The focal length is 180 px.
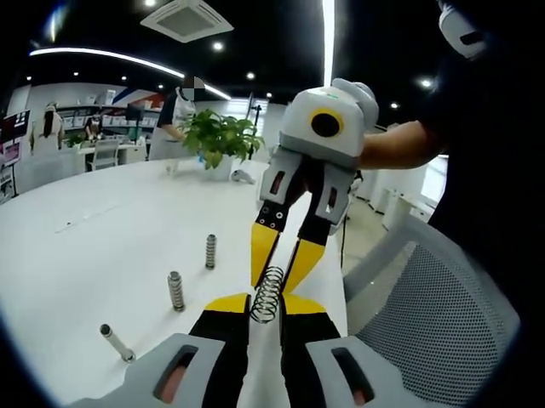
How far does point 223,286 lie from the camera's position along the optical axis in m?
0.236

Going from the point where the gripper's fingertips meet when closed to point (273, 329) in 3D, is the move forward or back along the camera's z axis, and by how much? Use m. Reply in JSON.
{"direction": "forward", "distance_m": 0.066}

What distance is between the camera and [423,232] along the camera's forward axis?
20.2 centimetres

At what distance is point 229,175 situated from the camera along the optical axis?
850mm

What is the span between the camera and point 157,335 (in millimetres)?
131

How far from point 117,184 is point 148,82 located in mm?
5307

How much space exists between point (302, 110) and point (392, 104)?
15.891 ft

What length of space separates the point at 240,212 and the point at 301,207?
24.9 centimetres

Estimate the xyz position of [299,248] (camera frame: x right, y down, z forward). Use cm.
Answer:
(2.2, 2.8, 13.0)

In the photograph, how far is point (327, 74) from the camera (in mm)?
2161

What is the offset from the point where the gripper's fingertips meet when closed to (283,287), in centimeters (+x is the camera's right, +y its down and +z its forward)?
(0.7, -0.2, 0.8)

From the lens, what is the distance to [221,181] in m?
0.805

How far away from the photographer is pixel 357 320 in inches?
9.22

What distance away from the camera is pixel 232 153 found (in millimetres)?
788

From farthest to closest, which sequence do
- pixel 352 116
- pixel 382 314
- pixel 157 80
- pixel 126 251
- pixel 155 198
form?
pixel 157 80
pixel 155 198
pixel 126 251
pixel 382 314
pixel 352 116

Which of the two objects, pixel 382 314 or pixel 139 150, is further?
pixel 139 150

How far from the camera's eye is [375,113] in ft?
0.414

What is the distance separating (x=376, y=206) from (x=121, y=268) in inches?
199.92

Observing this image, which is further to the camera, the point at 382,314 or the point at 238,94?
the point at 238,94

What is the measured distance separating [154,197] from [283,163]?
1.591ft

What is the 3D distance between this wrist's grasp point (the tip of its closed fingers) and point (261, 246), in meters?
0.037

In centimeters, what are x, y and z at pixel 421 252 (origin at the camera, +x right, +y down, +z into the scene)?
(22.8, 6.3, 19.4)

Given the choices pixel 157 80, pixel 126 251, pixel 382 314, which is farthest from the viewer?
pixel 157 80

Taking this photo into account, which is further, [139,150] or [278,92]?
[278,92]

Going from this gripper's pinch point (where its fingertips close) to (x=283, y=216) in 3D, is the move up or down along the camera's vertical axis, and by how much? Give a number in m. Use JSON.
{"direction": "up", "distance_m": 0.054}

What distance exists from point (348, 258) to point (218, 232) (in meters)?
2.023

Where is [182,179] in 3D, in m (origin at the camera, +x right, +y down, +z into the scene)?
(-0.380, -0.137, 0.721)
